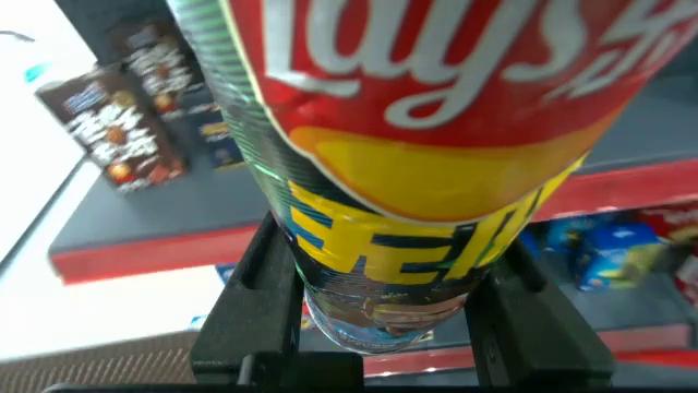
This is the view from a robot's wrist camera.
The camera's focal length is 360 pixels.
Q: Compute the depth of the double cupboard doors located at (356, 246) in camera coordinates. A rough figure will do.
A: not visible
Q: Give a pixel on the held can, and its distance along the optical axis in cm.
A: (436, 131), 4 centimeters
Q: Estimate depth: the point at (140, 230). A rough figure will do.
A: ~39 centimeters
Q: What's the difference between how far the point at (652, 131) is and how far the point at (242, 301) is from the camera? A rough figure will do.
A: ~25 centimeters
